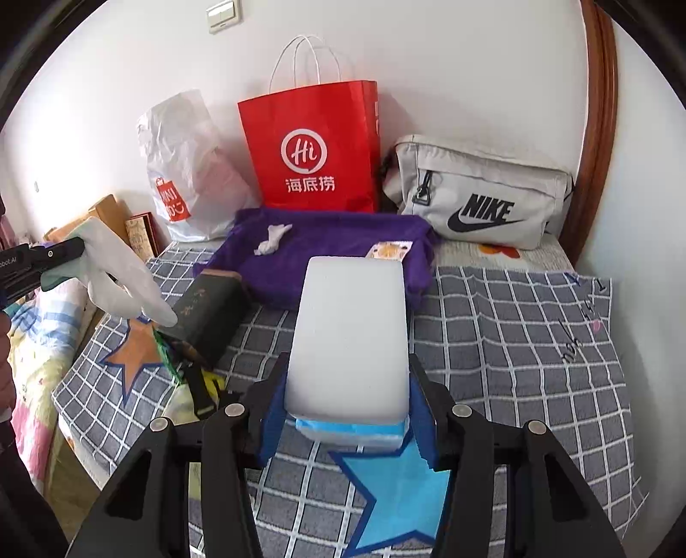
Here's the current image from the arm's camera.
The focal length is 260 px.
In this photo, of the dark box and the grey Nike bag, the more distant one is the grey Nike bag.
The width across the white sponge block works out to 5 centimetres.
